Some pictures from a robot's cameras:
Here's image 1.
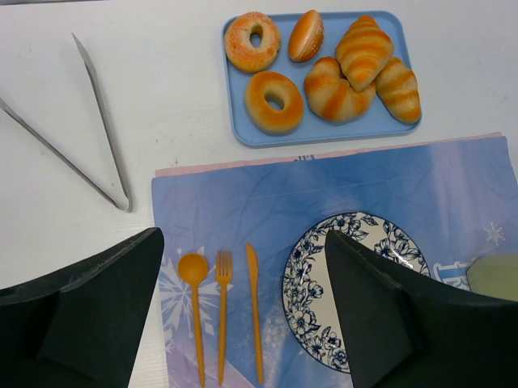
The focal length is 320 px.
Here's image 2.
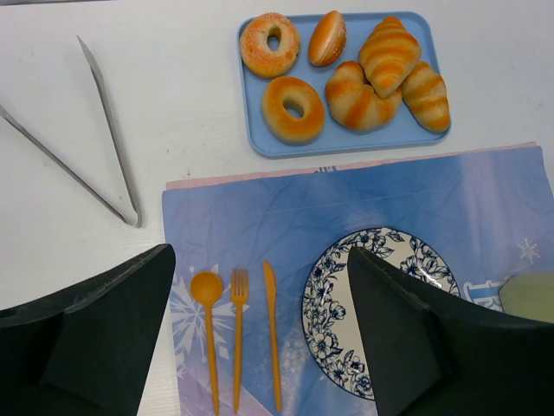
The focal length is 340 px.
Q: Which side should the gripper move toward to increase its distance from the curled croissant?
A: left
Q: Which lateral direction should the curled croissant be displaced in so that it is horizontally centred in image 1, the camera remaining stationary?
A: left
